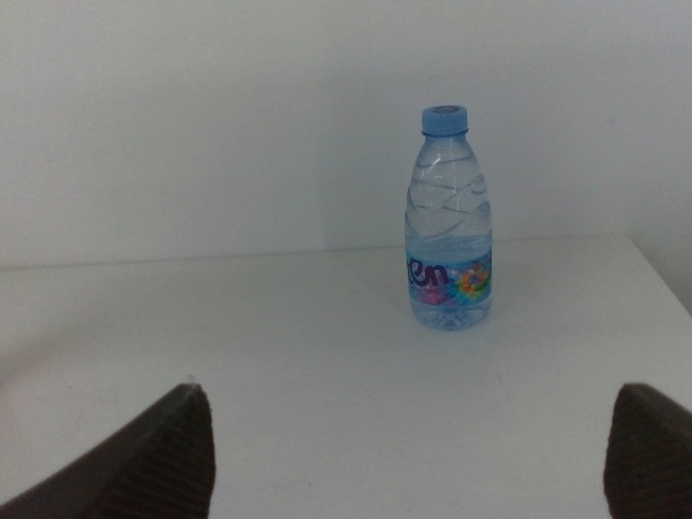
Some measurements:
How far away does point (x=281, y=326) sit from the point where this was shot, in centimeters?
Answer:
53.7 centimeters.
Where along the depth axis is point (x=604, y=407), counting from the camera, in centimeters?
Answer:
41.2 centimeters.
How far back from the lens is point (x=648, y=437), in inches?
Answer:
3.9 inches.
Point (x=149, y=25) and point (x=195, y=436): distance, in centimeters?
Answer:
53.7 centimeters.
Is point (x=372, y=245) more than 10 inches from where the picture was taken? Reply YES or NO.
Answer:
YES.
